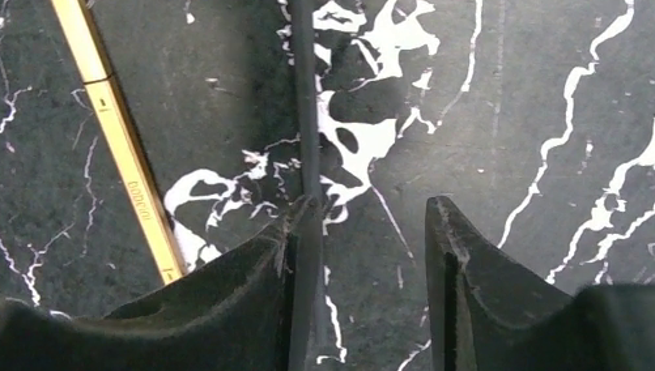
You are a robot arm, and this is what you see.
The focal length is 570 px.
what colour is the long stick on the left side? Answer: It's yellow.
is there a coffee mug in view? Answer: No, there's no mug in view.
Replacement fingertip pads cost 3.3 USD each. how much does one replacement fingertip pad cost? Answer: Each one costs 3.3 USD.
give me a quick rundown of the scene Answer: The camera looks down at a dark, marble-patterned surface with white veins. A jointed stick with markings lies on the left, and a long thin dark bar runs down near the middle. Black gripper fingers come in from the bottom edge.
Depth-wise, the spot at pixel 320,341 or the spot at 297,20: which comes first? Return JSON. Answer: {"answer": "spot at 297,20"}
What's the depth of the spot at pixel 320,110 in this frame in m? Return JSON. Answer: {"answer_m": 0.168}
